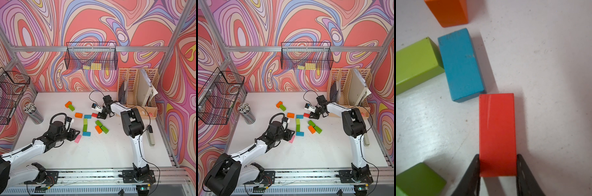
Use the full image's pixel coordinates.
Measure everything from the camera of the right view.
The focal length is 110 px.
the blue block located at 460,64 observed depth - 97 millimeters
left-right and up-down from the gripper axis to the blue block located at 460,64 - left: 36 millimeters, then up: 69 millimeters
